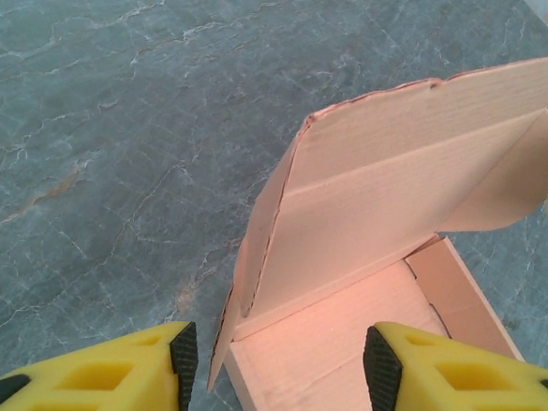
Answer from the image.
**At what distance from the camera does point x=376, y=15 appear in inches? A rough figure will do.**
15 inches

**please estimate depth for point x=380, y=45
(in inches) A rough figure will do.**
14 inches

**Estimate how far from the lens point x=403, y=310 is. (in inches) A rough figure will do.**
10 inches

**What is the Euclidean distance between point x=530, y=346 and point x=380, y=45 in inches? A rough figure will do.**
11 inches

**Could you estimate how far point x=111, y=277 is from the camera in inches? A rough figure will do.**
8 inches

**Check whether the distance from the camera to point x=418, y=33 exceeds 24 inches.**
no

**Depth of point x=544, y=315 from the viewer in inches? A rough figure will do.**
11 inches

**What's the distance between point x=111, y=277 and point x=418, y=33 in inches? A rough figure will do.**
15 inches

